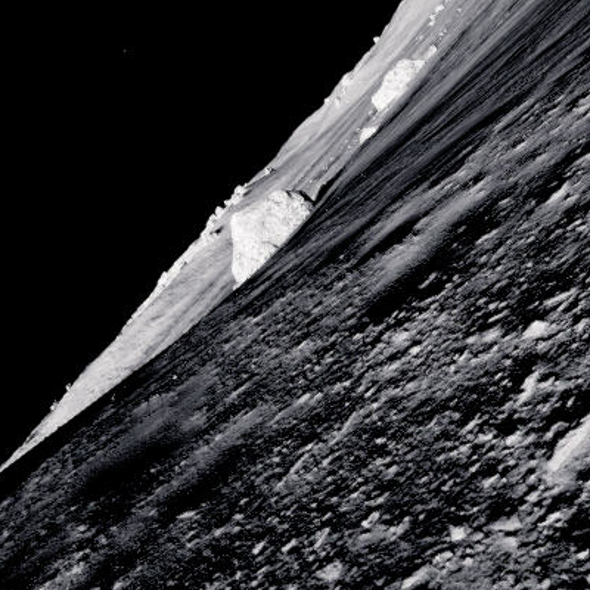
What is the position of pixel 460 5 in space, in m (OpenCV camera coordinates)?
(22.39, -39.20, 58.55)

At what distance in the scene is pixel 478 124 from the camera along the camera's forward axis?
4.49 meters

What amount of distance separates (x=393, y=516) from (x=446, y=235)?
5.67 ft

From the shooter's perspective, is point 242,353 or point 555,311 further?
point 242,353

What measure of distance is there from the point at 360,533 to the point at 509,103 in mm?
4108

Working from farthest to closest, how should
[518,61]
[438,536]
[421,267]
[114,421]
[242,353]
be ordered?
[518,61] > [114,421] > [242,353] > [421,267] > [438,536]

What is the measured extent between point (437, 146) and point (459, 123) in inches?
31.5

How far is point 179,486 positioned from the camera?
8.40ft

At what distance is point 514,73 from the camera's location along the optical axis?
6.33 metres

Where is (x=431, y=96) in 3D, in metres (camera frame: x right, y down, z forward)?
(5.79, -8.41, 18.82)

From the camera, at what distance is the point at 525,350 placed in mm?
1341

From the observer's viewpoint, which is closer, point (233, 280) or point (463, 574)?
point (463, 574)

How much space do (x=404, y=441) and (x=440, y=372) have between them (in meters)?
0.28

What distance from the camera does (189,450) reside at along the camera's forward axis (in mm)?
2944

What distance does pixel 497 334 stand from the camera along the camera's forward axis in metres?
1.51

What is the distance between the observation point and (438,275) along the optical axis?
2.25m

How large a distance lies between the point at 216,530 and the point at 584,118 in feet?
8.66

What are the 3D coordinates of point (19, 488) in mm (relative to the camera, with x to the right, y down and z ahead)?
(-3013, 2136, 5945)

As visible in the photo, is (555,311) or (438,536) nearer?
(438,536)

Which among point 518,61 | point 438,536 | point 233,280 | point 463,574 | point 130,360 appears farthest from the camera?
point 130,360

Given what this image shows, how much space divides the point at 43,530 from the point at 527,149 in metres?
4.11

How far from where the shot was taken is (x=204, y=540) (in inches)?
74.3

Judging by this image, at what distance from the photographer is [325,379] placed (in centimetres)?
235
